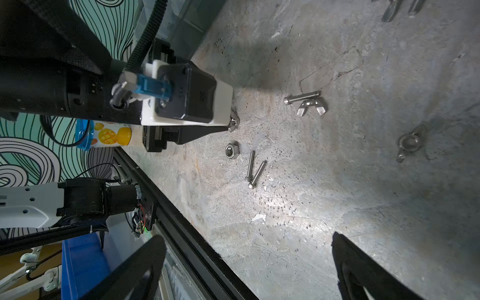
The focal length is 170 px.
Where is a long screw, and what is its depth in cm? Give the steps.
Location: (252, 183)
Edge pixels: (249, 188), (266, 161)
Size in the image = sqrt((266 - 249)^2 + (188 - 161)^2) = 32 px
Actual size ≈ 3.7 cm
Depth = focal length * actual size / size in the image = 170 * 3.7 / 32 = 19.7 cm
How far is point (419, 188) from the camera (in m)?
0.12
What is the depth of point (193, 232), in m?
0.29
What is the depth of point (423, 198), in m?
0.12
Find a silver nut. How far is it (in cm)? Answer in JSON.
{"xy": [232, 150], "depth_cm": 23.4}
